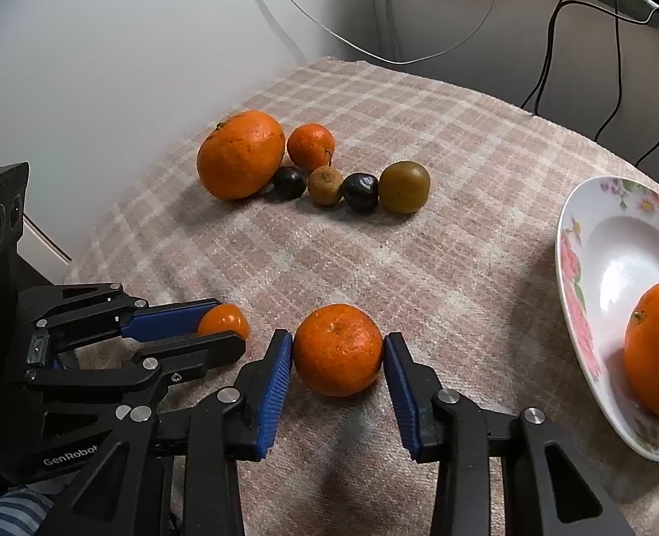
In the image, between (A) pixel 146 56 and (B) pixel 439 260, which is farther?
(A) pixel 146 56

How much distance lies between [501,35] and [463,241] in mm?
372

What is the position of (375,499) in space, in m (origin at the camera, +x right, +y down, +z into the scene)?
(0.019, 0.100, 0.099)

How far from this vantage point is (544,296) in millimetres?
133

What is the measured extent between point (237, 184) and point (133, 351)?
137 mm

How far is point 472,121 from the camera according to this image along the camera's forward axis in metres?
0.228

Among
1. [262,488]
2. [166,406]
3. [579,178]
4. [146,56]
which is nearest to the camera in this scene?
[262,488]

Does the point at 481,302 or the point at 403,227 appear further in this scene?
the point at 403,227

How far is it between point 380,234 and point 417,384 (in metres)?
0.110

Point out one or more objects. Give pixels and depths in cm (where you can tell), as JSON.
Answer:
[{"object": "medium mandarin", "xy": [337, 357], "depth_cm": 10.8}, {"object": "striped sleeve", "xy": [14, 524]}, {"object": "small mandarin", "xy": [311, 146], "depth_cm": 20.7}, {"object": "floral plate", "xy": [622, 248]}]

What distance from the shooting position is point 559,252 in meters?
0.109

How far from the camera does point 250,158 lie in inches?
7.24

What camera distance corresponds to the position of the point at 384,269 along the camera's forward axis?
16.3 centimetres

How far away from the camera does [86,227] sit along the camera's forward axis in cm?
28.3

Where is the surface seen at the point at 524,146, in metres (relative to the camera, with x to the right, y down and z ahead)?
(0.167, -0.104, 0.200)

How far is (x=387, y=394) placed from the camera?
0.412ft

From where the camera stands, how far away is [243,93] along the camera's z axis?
35.0 centimetres

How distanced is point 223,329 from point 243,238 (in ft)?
0.254
